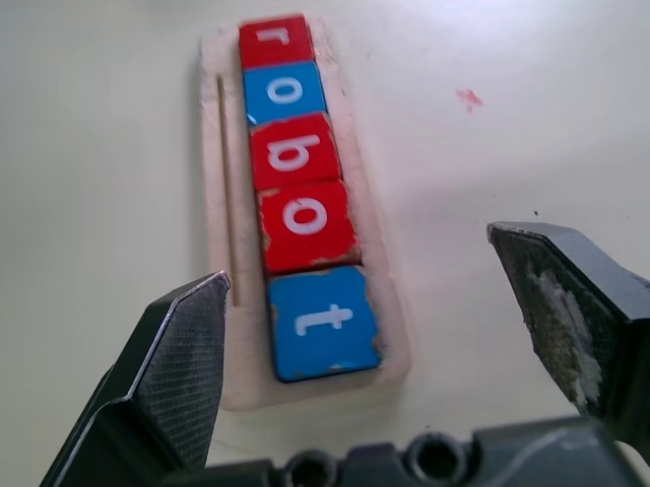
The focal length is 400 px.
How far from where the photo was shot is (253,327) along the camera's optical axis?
0.395ft

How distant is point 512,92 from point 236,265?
13.8 cm

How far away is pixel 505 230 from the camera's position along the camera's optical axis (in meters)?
0.091

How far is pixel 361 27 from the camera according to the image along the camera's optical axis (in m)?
0.188

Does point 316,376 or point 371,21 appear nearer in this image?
point 316,376

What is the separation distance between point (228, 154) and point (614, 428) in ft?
0.436

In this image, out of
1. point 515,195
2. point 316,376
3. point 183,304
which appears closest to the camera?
point 183,304

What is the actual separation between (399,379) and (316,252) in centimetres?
4.5

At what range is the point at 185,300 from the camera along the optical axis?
0.261ft

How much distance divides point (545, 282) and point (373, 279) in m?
0.058

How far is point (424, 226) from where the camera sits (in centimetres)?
14.2

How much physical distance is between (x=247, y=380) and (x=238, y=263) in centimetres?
3.6

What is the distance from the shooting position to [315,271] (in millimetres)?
125

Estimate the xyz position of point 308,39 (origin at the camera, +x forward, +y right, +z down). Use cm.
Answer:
(16.8, -0.5, -8.6)

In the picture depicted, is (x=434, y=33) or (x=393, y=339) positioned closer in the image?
(x=393, y=339)

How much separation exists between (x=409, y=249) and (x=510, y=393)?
53 mm

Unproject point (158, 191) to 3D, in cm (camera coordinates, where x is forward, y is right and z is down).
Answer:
(14.3, -5.8, -1.9)

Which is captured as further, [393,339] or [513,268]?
[393,339]

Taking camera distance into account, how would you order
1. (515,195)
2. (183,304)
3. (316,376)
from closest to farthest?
1. (183,304)
2. (316,376)
3. (515,195)

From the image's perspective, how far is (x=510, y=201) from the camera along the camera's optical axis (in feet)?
0.487

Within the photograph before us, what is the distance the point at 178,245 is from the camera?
135 mm

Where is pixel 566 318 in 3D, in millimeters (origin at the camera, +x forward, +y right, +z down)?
(72, 44, 13)

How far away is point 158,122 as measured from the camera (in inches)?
6.19
